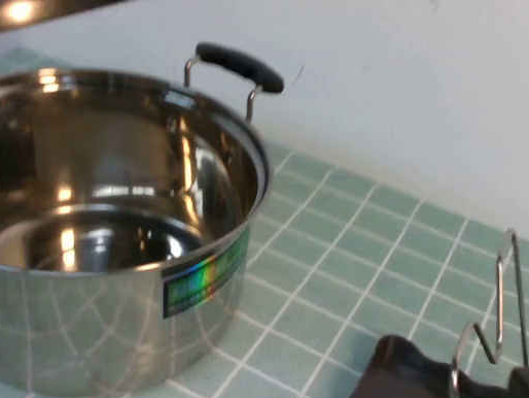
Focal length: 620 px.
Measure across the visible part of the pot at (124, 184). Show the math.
Physical span ~ 23.6 cm
Edge pixels: (129, 74), (129, 390)
Span in pixels = 390 - 74 = 316 px
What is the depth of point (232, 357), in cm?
45.1
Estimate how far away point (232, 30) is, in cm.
65.5
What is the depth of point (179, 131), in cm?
49.4
